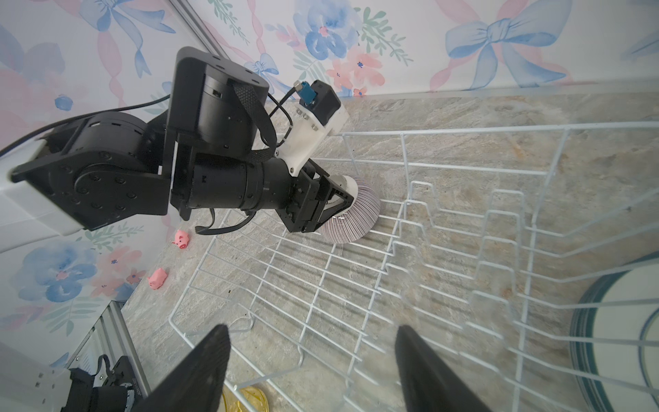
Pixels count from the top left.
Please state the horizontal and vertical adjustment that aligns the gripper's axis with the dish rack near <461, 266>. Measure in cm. Right by 19.1 centimeters / down by 10.8 centimeters
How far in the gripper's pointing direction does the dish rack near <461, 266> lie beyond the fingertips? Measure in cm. 16.4 centimeters
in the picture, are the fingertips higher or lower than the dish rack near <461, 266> Lower
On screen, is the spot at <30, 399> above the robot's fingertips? No
